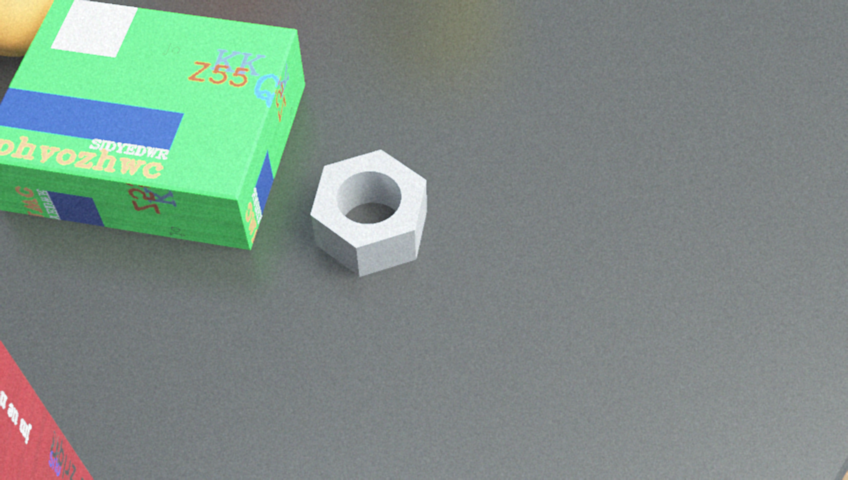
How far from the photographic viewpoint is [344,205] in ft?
1.194

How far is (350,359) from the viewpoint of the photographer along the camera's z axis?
1.114 feet

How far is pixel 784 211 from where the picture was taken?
0.367m

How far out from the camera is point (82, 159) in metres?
0.345

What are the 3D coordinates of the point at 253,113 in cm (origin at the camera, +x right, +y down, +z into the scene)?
(-5.3, -3.9, 35.4)

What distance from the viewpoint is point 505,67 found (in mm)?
402

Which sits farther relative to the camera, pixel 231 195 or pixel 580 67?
pixel 580 67

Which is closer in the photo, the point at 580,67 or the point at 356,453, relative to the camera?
the point at 356,453

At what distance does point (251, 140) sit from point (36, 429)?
5.68 inches

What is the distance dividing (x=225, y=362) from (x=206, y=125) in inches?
2.87

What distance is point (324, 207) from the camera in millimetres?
349

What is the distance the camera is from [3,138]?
350 millimetres

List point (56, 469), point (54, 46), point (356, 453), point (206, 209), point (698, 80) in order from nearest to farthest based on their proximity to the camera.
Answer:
1. point (56, 469)
2. point (356, 453)
3. point (206, 209)
4. point (54, 46)
5. point (698, 80)

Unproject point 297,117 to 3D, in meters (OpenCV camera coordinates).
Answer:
(-0.043, -0.042, 0.391)

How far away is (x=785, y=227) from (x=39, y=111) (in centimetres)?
23.6

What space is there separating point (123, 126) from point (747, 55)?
0.214 metres

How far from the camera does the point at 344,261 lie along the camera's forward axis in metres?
0.355

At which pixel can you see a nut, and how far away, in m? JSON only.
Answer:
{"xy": [360, 189], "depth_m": 0.364}
